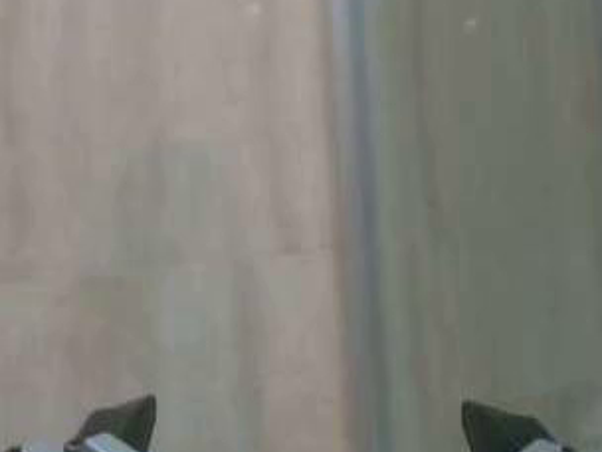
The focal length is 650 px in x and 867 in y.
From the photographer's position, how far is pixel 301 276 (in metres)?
0.821

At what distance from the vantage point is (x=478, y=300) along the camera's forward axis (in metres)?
0.943

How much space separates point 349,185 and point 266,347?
0.188 metres

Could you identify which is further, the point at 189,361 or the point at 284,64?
the point at 284,64

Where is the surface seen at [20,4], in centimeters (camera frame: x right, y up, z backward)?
(-30.1, 17.9, -67.8)

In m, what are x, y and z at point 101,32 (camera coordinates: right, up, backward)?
(-0.225, 0.165, -0.719)

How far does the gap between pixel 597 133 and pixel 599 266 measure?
0.561 feet

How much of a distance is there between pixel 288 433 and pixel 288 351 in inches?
2.90

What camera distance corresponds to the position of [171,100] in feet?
2.471

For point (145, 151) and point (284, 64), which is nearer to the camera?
point (145, 151)

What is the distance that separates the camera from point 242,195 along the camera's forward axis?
2.587 feet

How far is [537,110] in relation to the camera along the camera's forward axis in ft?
3.432

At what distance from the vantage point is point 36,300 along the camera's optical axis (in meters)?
0.665

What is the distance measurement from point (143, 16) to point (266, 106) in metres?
0.172

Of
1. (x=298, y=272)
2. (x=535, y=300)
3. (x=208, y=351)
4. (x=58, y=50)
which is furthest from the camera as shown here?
(x=535, y=300)

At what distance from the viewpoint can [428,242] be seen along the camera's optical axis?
0.908 metres

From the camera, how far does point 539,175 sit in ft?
3.400

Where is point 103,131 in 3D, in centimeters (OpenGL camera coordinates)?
(-22.0, 7.9, -71.2)

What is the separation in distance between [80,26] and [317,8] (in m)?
0.315

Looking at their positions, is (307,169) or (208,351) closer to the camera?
(208,351)

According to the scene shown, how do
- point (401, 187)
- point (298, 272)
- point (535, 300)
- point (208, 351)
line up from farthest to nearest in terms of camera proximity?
point (535, 300) > point (401, 187) > point (298, 272) > point (208, 351)

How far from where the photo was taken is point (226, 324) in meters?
0.767

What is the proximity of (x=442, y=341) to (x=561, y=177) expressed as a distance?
13.11 inches
